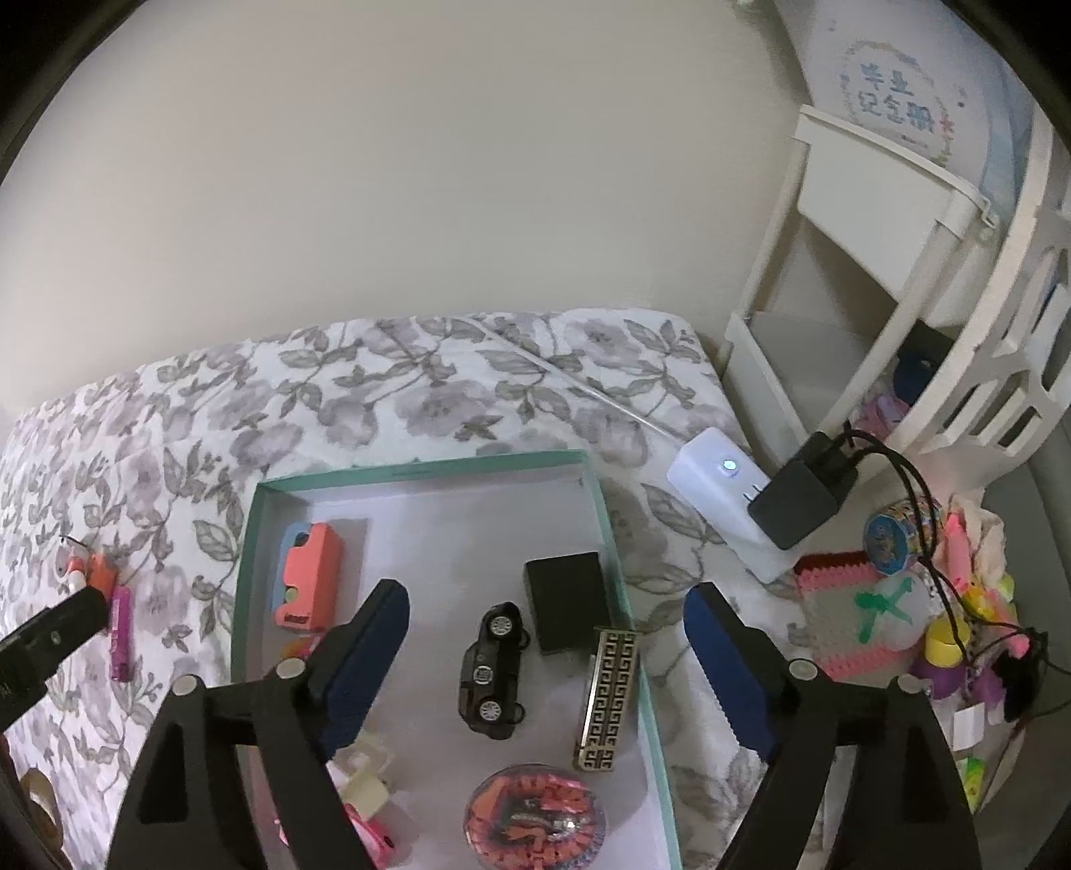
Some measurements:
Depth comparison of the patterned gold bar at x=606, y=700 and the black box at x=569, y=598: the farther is the black box.
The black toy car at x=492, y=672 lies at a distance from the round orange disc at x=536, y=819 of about 0.08 m.
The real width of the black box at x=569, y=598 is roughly 0.04 m.
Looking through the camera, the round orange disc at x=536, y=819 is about 0.15 m away.
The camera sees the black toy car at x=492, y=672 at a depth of 0.18 m.
